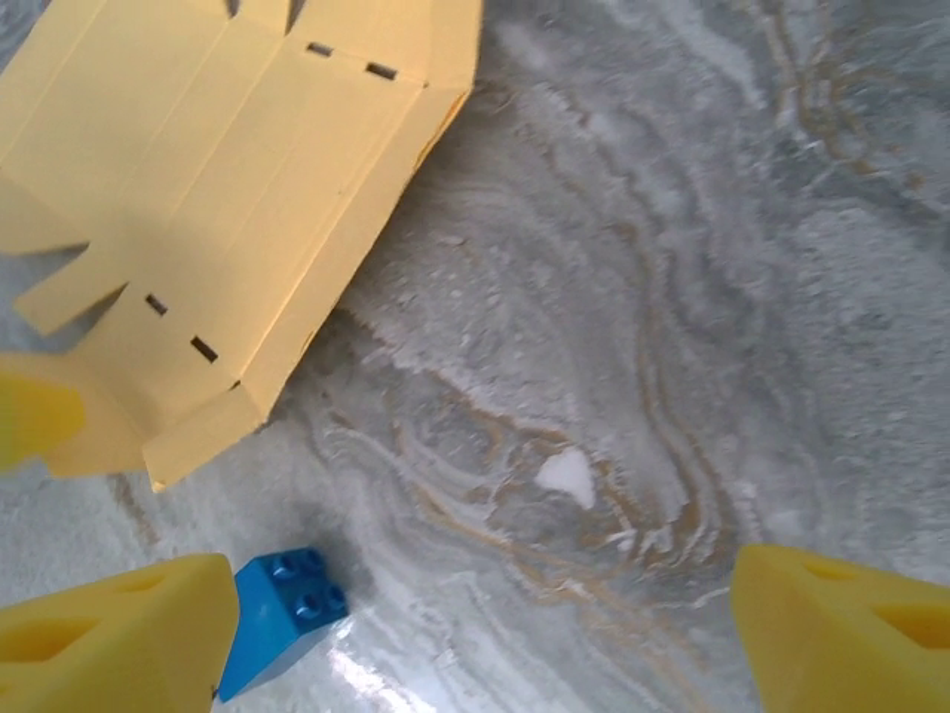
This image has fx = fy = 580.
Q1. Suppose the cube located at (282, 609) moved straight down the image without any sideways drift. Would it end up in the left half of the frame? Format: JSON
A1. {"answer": "yes"}

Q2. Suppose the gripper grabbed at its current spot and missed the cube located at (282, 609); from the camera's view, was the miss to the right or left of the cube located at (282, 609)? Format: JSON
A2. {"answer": "right"}

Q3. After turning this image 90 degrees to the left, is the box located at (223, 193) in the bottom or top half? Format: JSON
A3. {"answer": "bottom"}

